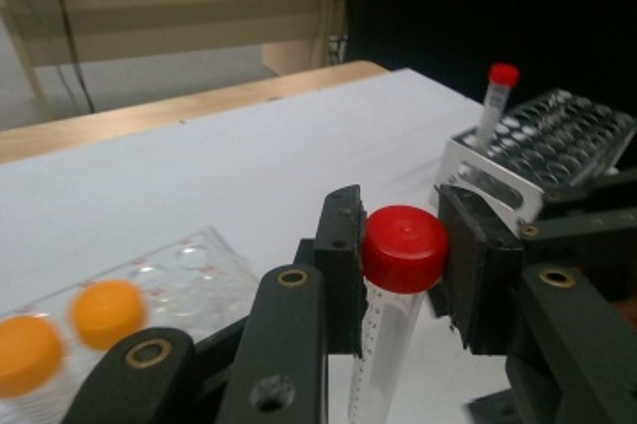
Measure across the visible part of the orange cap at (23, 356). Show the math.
Real size ~ 2.1 cm
Edges: (23, 316), (23, 392)
Size in pixels = 392 - 316 = 76 px
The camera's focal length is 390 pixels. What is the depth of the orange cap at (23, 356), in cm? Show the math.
Depth = focal length * real size / size in pixels = 390 * 2.1 / 76 = 10.8 cm
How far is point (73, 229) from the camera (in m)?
0.300
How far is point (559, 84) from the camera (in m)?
0.948
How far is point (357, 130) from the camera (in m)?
0.482
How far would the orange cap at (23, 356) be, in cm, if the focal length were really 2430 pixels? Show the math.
Depth = focal length * real size / size in pixels = 2430 * 2.1 / 76 = 67.1 cm
